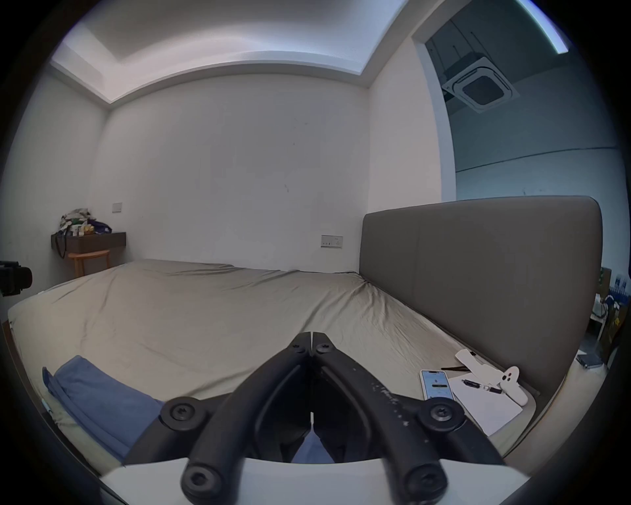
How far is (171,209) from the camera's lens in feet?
4.145

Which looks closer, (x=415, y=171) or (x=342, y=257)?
(x=415, y=171)

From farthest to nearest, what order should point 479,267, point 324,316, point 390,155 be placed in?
point 390,155
point 324,316
point 479,267

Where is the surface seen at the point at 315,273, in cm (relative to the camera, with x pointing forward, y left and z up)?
(143.2, 0.6, -15.9)

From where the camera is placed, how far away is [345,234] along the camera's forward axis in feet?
4.952

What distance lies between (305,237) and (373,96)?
1488 mm

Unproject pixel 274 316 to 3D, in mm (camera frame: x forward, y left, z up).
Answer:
(678, 159, -242)

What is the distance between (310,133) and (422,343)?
160.8 centimetres

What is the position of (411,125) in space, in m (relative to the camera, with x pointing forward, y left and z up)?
(0.850, -0.576, 0.765)

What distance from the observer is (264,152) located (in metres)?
1.331

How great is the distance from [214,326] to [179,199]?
1.293m

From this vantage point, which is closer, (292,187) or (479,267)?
(479,267)

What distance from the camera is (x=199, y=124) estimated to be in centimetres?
119.3

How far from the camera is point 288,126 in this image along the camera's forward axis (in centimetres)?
132.8

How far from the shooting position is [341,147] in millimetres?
1413

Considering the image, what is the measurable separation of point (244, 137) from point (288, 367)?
66.22 inches

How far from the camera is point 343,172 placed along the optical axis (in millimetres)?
1443

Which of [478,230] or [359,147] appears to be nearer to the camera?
[478,230]

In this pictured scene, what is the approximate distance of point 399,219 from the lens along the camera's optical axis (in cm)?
94.3

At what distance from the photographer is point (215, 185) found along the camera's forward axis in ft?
4.285

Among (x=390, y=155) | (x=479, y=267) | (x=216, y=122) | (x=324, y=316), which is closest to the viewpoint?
(x=479, y=267)

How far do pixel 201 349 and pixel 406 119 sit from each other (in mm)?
1503

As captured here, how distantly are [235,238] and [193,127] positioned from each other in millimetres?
1125
